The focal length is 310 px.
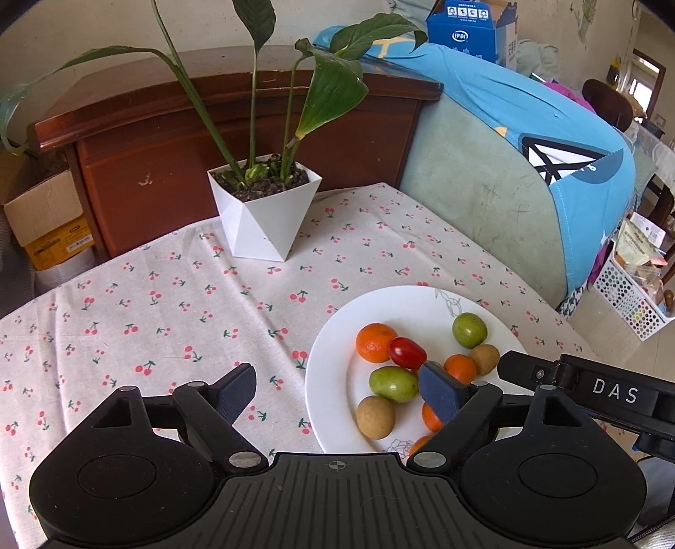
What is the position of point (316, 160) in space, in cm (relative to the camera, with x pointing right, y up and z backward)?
(-2.9, 16.7, -37.5)

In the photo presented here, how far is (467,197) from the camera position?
42.1 cm

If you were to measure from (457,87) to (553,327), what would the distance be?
34.1 cm

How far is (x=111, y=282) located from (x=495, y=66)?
0.536 metres

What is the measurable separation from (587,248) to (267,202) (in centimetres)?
37.0

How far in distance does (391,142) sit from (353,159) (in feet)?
0.230

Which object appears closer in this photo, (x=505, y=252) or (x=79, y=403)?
(x=79, y=403)

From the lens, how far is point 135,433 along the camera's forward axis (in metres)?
0.061

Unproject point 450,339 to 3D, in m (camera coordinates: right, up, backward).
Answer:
(0.101, -0.043, -0.271)

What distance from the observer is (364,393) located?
0.747 ft

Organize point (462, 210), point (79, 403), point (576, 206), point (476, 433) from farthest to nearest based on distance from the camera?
point (462, 210)
point (576, 206)
point (79, 403)
point (476, 433)

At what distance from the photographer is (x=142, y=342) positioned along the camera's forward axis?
228 millimetres

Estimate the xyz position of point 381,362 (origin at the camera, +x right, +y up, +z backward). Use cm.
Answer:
(3.2, -5.3, -23.7)

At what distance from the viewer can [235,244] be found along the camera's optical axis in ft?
0.984

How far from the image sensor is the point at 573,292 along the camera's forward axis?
39.6 centimetres

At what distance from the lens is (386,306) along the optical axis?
0.280 m

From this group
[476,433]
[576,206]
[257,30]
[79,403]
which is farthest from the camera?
[576,206]

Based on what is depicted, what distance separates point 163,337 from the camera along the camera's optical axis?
237mm

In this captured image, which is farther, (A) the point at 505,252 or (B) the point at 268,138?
(A) the point at 505,252

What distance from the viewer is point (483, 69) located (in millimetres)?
314

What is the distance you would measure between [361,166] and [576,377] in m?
0.391

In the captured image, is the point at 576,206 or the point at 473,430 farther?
the point at 576,206

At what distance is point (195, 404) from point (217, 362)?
15.9cm
